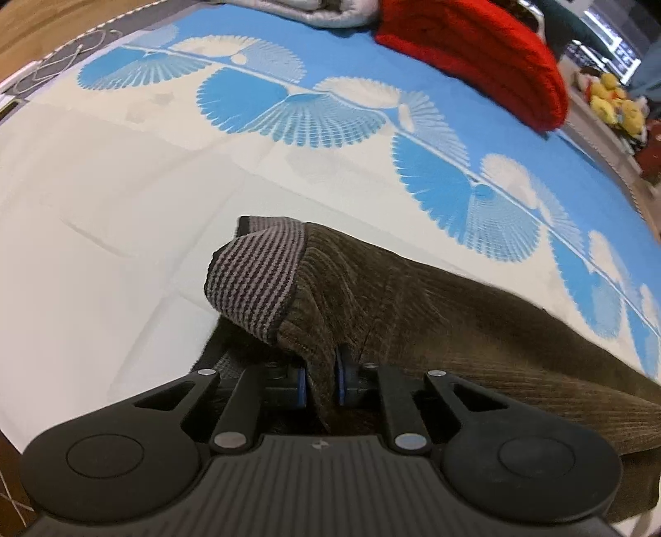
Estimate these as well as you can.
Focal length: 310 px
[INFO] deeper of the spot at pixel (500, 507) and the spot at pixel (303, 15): spot at pixel (303, 15)
